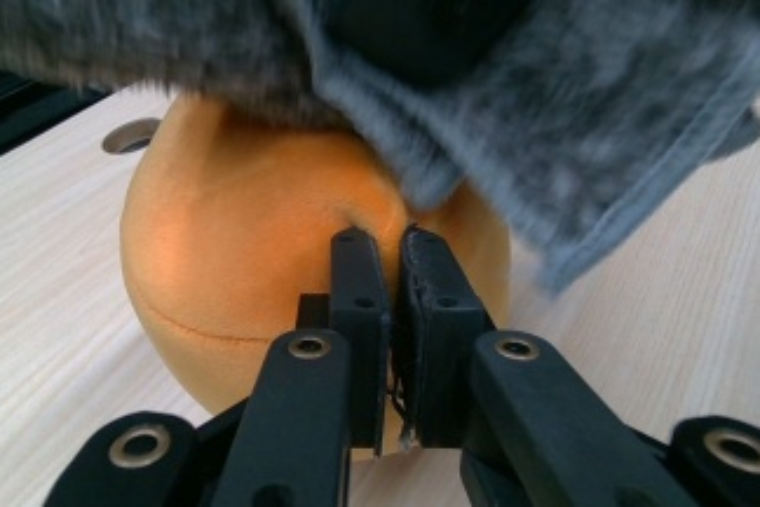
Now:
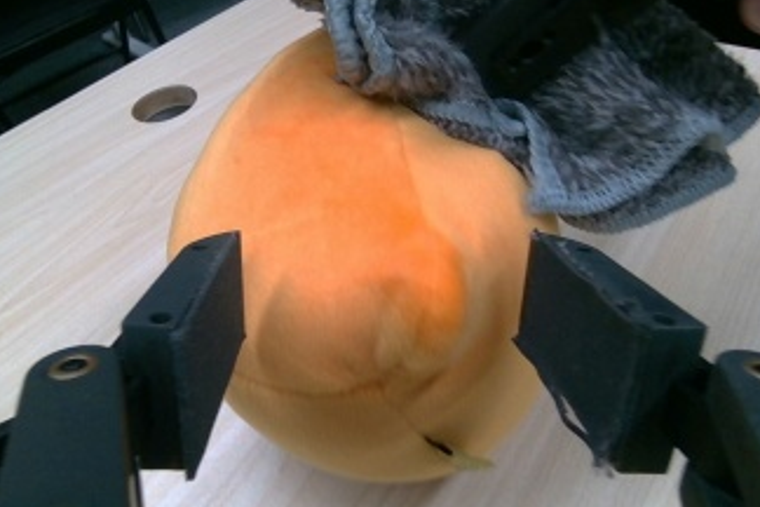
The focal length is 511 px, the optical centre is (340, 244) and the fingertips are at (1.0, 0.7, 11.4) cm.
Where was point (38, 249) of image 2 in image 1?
[2, 279]
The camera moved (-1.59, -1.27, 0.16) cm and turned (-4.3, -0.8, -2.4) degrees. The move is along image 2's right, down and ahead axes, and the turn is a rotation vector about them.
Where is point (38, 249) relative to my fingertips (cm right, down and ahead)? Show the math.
Same point in image 1: (2, 279)
Lens distortion: small
Corrected for the turn = (2, 279) rotated by (4.3, 0.8, 2.4) degrees = (12, 227)
Parallax in x = 12 - 38 = -26 px
Pixels from centre = 12 - 340 = -328 px
Depth = (focal length · move right - pixels from centre · move ahead) / parallax = (511 · (-1.59) - (-328) · 0.16) / (-26) = (-812.49 - (-52.48)) / (-26) = -760.01 / (-26) = 29.2 cm
Right of the camera = (x - centre x) · depth / focal length = (38 - 340) · 29.2 / 511 = -17.3 cm
Down from the camera = (y - centre y) · depth / focal length = (249 - 244) · 29.2 / 511 = 0.3 cm
From the fingertips = (right, down, depth) - fingertips = (-17.3, 0.3, 29.2) - (1.0, 0.7, 11.4) = (-18.3, -0.4, 17.8) cm
Between the fingers? no
